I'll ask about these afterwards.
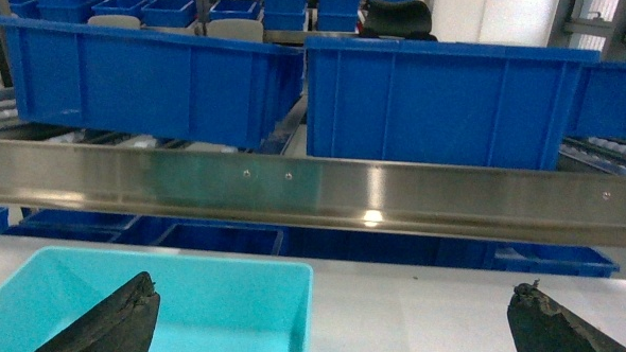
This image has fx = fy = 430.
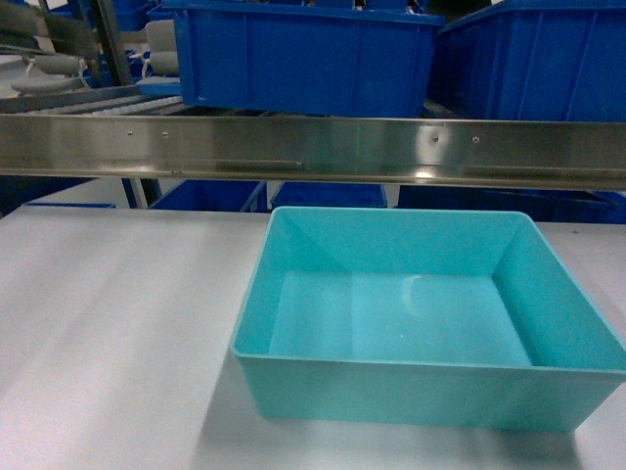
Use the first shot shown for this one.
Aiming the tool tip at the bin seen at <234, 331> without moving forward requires 8 cm to the left and 32 cm down.
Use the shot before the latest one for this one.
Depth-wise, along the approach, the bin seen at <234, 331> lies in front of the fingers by 27 cm.
